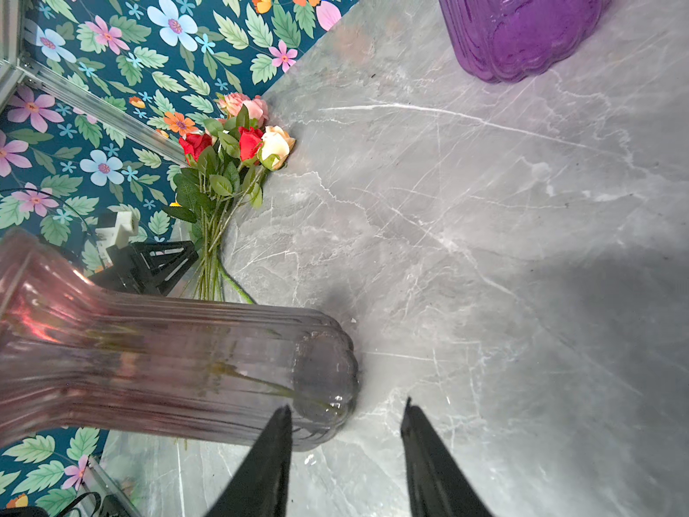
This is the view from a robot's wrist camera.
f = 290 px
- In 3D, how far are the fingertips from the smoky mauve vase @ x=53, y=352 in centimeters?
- 12.1cm
